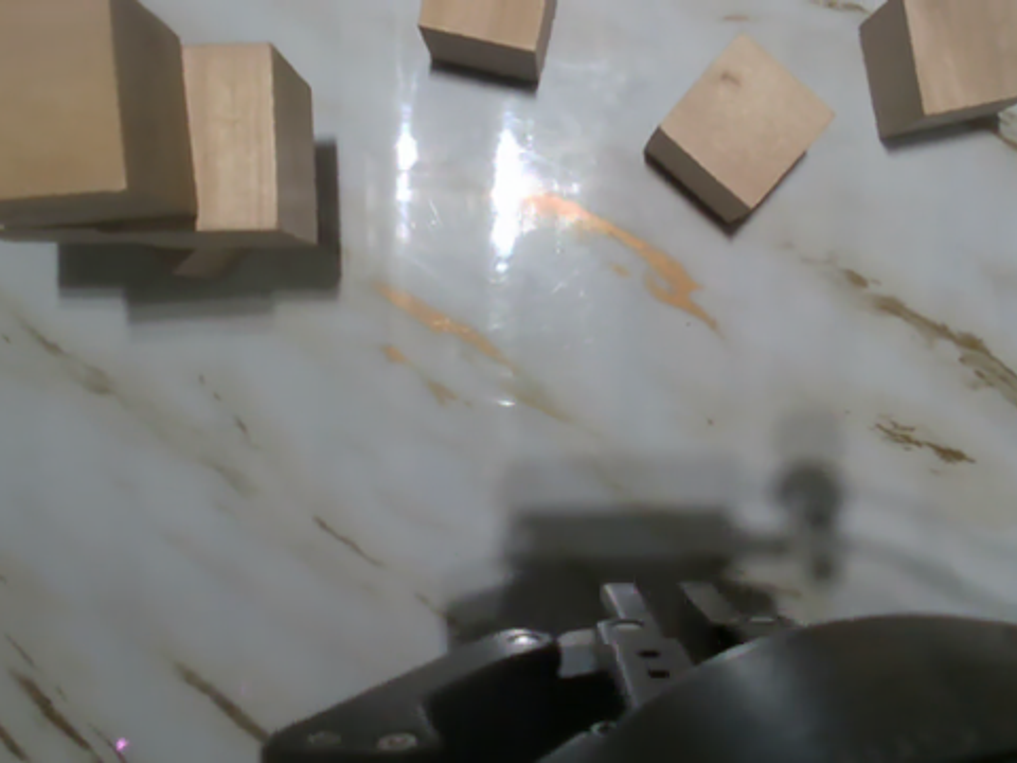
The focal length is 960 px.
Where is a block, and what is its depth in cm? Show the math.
Position in the image: (742, 128)
Edge pixels: (689, 187), (790, 73)
Apparent size = √((790 - 689)² + (187 - 73)²) = 152 px
True size ≈ 5.8 cm
Distance = focal length × true size / apparent size = 960 × 5.8 / 152 = 36.6 cm
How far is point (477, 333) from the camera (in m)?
0.429
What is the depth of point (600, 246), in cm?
42.6
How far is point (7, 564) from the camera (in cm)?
43.7
